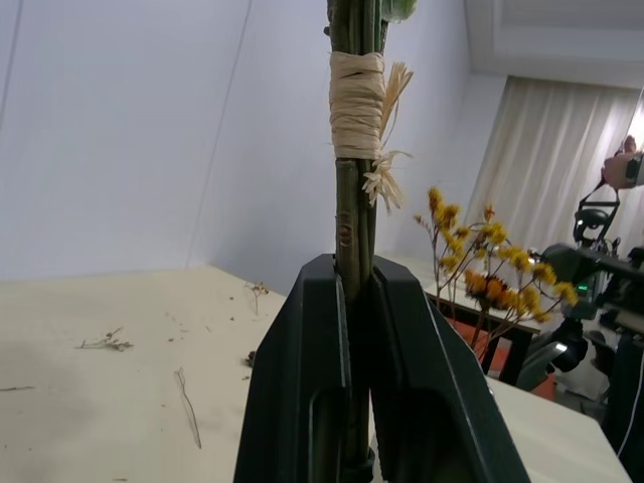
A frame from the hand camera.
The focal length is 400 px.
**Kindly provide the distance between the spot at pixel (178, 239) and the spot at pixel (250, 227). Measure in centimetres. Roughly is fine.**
19 centimetres

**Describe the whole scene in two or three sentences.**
A dark two-fingered gripper holds a bundle of green stems tied with pale raffia above a cream-coloured table. Bits of dried plant are scattered on the tabletop, and yellow-orange flowers stand to the right. Behind them are a plain pale wall, a light curtain and some dark mechanical equipment.

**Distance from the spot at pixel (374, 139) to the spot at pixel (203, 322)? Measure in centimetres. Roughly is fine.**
48 centimetres

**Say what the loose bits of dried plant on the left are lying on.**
The cream-coloured tabletop

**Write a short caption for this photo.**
Gripper holding bound green stems

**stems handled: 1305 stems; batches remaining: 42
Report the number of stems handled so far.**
So far, 1305 stems have been handled.

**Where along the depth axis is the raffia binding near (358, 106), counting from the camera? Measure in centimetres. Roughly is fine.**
8 centimetres

